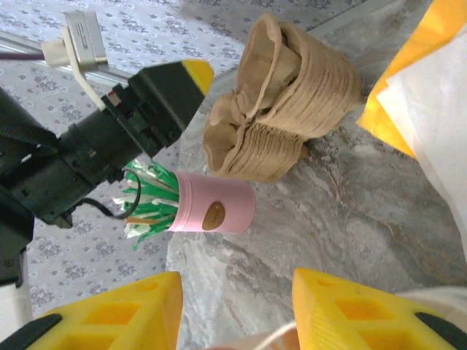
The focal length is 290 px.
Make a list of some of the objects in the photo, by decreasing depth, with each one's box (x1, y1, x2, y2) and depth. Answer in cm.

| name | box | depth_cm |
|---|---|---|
| pink cylindrical container | [169, 172, 255, 233] | 47.7 |
| green white plastic straw | [114, 160, 179, 250] | 45.5 |
| brown fabric basket | [204, 13, 361, 182] | 30.1 |
| orange envelope | [357, 0, 467, 158] | 26.1 |
| white paper sheet | [378, 26, 467, 260] | 25.5 |

